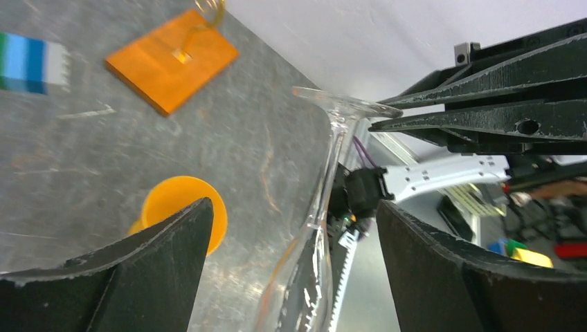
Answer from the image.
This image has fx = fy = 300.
Q1. If the green-and-blue block seen at 33,58 were pushed sideways until it fit snugly against the orange cup seen at 180,190, which way would it travel in the photo, right or left?
A1. right

Q2. Which way, right or left in the camera's view, would the orange cup seen at 180,190 move if kicked on the side turned toward the green-and-blue block seen at 33,58?
A2. right

